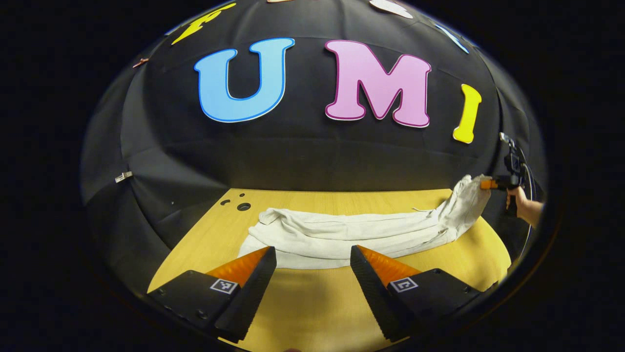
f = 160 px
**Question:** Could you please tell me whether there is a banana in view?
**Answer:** No, there isn't.

**Question:** Can you tell how far the point at pixel (x=351, y=235) is from the camera?
**Answer:** 39.0 centimeters.

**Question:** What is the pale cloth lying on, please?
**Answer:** A light wooden table.

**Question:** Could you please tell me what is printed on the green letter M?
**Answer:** The large letter M is actually pink, not green.

